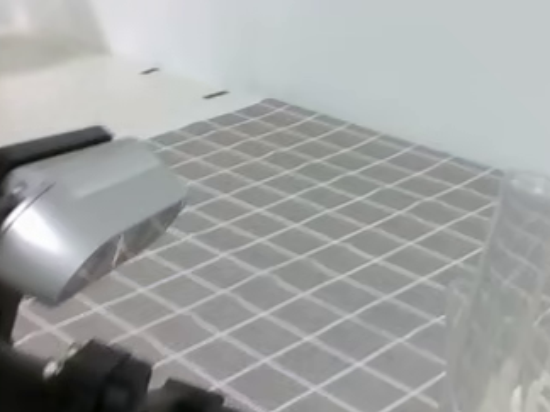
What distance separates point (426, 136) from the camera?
Approximately 1008 mm.

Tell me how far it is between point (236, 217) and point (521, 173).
It comes to 258 mm.

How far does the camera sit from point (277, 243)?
It's roughly 823 mm from the lens.

